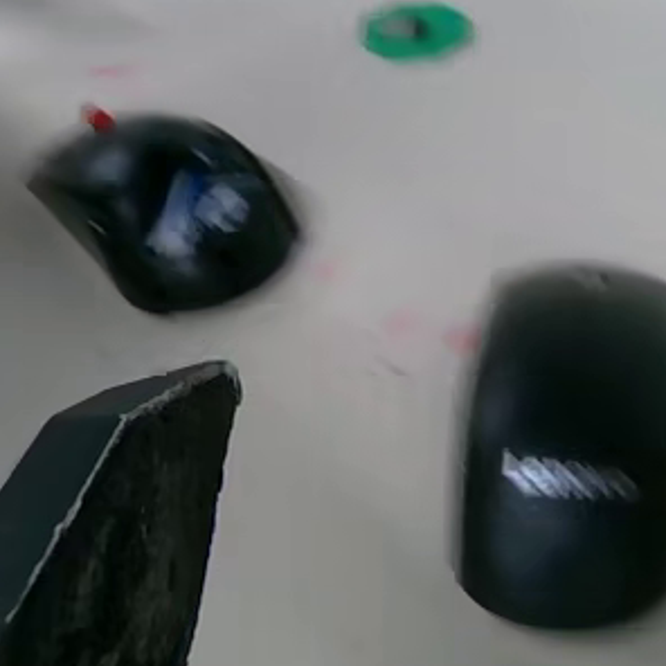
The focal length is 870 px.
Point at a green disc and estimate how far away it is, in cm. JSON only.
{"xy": [412, 30], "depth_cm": 37.5}
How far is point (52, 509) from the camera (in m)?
0.063
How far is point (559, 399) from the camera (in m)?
0.199
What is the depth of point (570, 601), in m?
0.183
